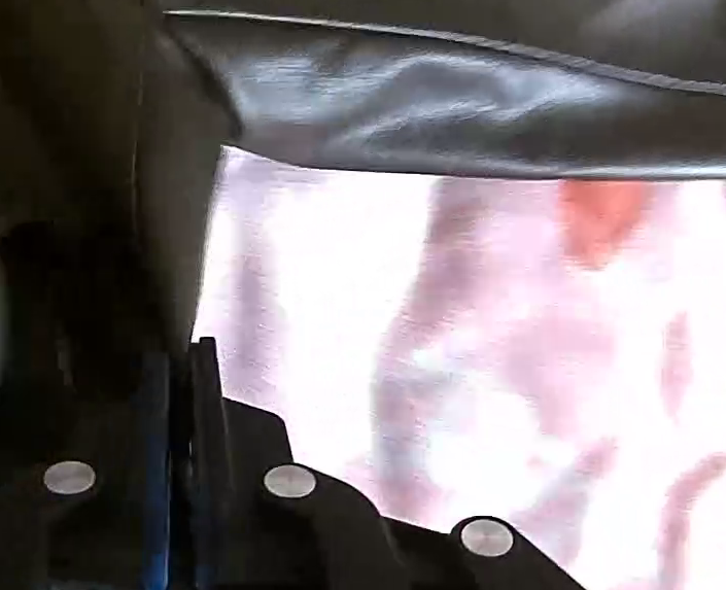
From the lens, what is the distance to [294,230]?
224 millimetres

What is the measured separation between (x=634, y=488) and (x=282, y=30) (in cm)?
22.0

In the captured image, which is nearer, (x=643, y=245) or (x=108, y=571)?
(x=108, y=571)

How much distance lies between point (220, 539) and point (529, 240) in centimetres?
18.9

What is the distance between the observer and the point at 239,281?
0.714ft

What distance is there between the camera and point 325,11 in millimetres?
205

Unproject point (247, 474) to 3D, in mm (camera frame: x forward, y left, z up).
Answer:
(91, 16, -27)

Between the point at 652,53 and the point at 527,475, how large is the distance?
0.175 metres

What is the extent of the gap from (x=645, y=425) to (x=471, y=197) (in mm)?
117

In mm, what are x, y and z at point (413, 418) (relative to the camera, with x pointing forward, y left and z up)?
(224, -19, -43)

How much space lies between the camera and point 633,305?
244 millimetres

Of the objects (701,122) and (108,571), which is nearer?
(108,571)

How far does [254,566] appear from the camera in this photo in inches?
3.01

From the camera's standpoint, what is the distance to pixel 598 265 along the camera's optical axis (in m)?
0.244

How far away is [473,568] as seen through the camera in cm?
7.7

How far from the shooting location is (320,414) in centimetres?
21.6

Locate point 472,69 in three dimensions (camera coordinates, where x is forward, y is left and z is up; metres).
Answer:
(0.221, -0.043, 0.079)

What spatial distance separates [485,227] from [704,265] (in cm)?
10.6

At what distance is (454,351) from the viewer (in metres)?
0.231

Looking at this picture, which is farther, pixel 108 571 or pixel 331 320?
pixel 331 320
